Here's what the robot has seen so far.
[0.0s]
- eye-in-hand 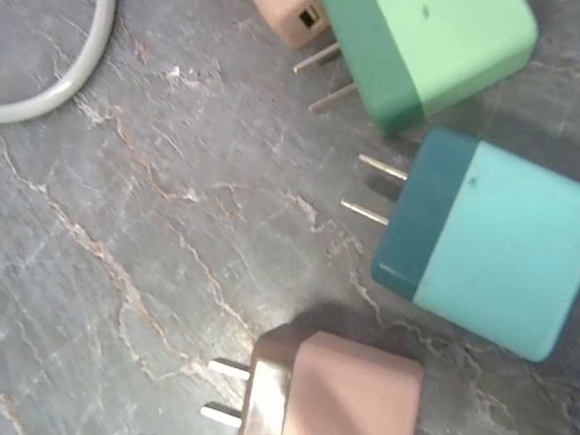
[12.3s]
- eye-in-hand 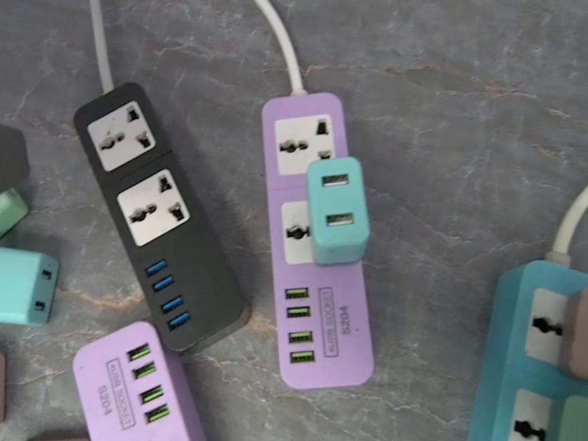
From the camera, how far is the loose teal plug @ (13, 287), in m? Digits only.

0.252

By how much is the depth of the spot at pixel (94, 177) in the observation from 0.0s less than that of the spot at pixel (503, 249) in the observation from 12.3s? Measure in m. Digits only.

0.090

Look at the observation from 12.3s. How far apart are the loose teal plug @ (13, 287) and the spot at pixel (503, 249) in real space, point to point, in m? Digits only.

0.292

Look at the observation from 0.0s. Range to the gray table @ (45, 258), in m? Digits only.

0.197

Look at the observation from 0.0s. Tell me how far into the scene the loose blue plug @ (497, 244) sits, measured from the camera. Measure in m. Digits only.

0.115

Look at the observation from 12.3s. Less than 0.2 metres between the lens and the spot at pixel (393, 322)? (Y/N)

N

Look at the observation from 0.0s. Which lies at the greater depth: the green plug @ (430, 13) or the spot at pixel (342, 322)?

spot at pixel (342, 322)

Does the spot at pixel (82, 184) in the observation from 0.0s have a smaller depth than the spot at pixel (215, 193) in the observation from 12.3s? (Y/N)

Y

